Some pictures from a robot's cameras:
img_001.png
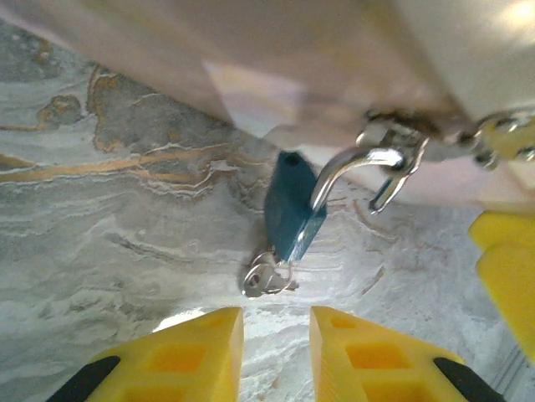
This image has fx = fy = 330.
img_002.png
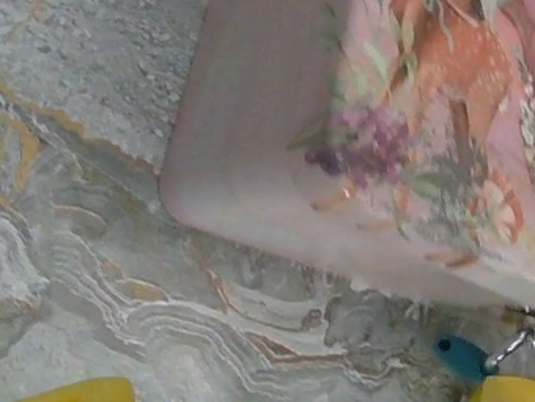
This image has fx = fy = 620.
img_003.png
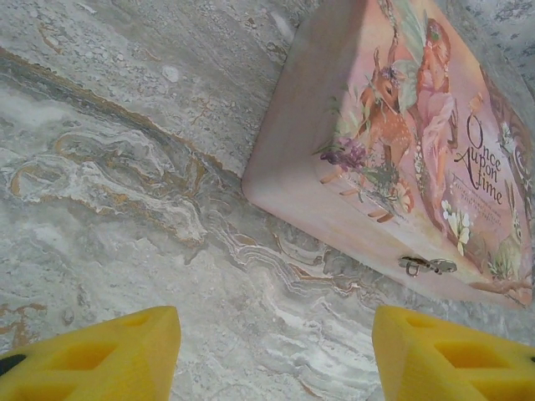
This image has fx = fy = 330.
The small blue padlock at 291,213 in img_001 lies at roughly 9.3 cm from the camera.
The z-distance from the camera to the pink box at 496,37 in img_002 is 16.0 cm.
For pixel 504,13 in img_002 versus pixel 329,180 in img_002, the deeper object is pixel 504,13 in img_002.
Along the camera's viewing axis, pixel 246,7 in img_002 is 18.1 cm out.
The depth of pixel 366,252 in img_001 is 17.0 cm.
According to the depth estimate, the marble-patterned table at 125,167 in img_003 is 18.0 cm from the camera.
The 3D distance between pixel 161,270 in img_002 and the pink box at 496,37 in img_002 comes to 11.9 cm.
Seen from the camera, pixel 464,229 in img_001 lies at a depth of 27.2 cm.
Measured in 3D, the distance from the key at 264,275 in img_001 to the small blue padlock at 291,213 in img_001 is 4.0 cm.
